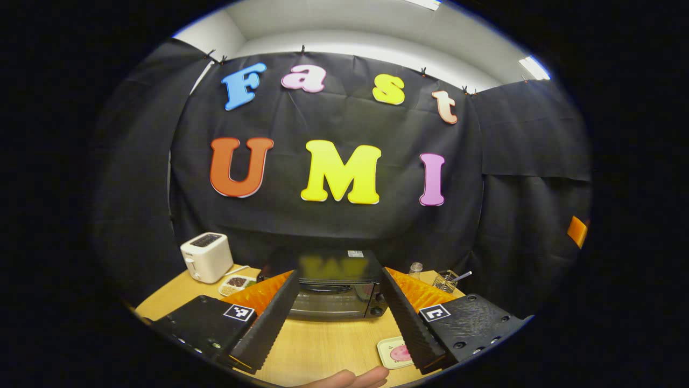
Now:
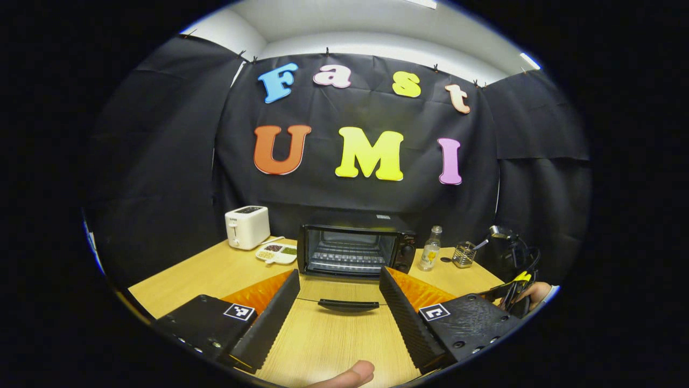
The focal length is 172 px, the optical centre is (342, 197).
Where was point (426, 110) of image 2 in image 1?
[409, 120]
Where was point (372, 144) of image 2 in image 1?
[345, 161]
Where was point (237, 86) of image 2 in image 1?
[199, 90]
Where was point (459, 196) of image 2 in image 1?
[440, 216]
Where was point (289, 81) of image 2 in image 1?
[254, 84]
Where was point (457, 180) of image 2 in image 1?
[439, 201]
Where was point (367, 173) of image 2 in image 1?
[338, 196]
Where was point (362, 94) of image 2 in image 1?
[336, 100]
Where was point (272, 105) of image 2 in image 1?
[232, 113]
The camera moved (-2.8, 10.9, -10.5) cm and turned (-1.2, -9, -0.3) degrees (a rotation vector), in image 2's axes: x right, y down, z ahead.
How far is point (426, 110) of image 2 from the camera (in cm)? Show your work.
In image 1: (409, 120)
Lens distortion: too large to triangulate
Depth by eye ≈ 76.8 cm
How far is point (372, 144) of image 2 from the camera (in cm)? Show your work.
In image 1: (345, 161)
Lens distortion: too large to triangulate
Depth by eye ≈ 81.2 cm
